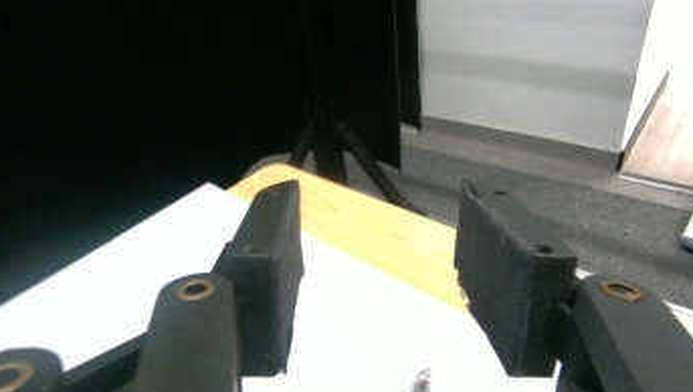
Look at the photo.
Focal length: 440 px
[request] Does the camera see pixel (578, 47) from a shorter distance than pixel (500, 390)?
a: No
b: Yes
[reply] a: No
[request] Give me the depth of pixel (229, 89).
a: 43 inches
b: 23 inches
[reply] a: 43 inches
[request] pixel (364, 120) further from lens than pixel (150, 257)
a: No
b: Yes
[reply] b: Yes
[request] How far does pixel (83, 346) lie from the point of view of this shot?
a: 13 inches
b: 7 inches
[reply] a: 13 inches
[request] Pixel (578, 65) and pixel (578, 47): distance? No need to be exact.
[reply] 2 inches.
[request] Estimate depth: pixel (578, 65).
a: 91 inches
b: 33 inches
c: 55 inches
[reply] c: 55 inches
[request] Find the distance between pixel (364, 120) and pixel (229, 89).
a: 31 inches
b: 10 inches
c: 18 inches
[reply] c: 18 inches
